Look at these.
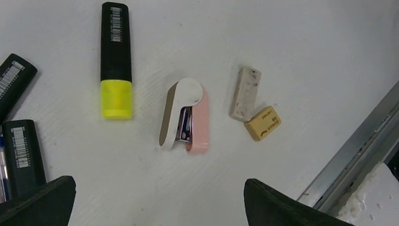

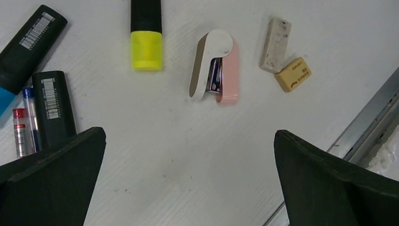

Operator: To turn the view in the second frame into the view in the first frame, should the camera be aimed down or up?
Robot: up
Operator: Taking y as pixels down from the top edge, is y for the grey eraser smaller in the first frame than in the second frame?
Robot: no
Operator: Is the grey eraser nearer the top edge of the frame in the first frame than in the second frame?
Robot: no
